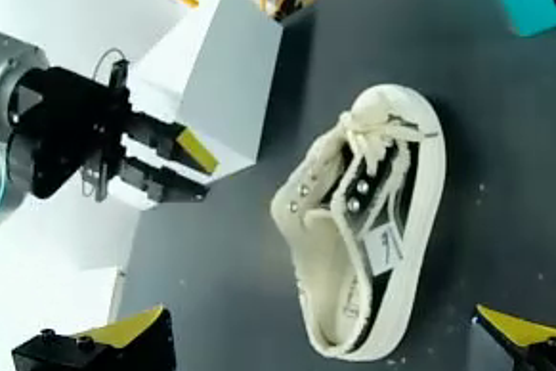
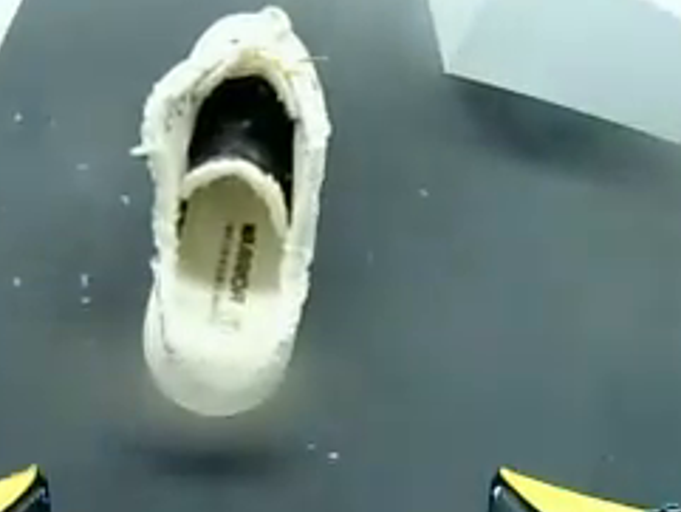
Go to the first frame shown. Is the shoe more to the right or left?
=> right
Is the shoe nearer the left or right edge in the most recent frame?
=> left
